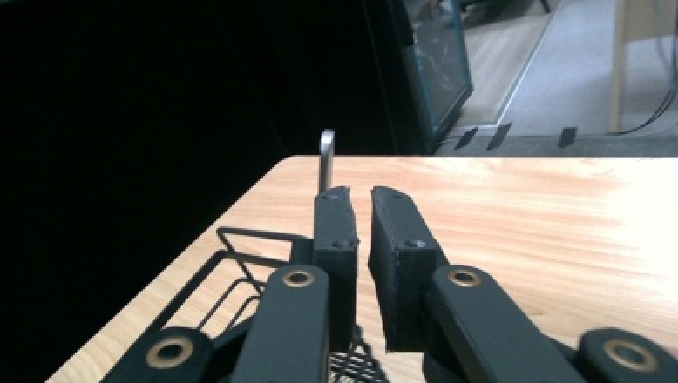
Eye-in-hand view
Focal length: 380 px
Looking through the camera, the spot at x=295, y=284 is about 6.9 centimeters away.
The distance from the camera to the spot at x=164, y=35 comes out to 108.5 centimeters.
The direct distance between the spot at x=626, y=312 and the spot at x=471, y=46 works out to 272.9 centimeters.
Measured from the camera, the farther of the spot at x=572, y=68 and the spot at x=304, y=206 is the spot at x=572, y=68.
